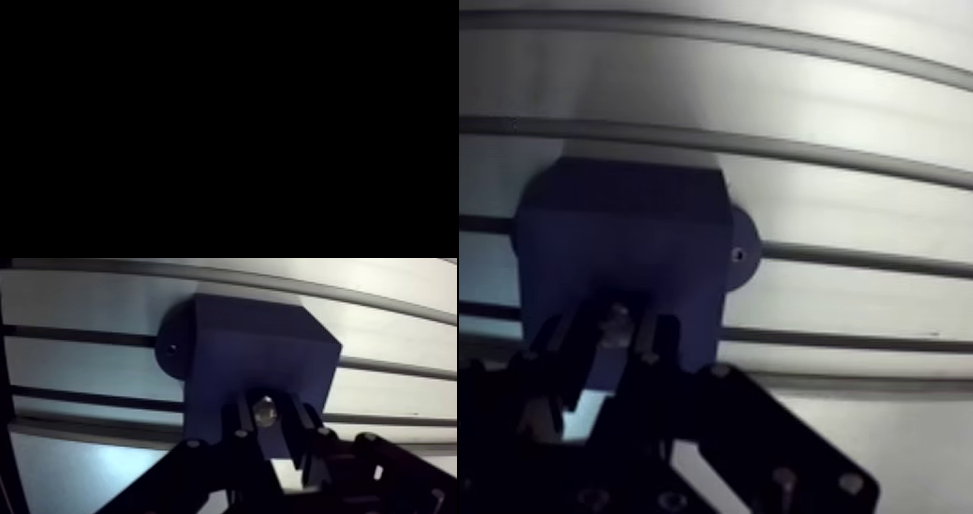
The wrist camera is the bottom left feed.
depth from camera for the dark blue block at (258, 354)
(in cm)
Close to 17.3 centimetres.
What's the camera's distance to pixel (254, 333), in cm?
It's roughly 16.9 centimetres from the lens.
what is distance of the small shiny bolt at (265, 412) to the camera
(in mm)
177 millimetres.
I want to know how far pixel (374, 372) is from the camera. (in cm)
About 27.0 centimetres from the camera.
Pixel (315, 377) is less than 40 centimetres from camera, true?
yes
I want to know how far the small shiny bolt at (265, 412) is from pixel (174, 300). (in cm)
My estimate is 10.0 centimetres.
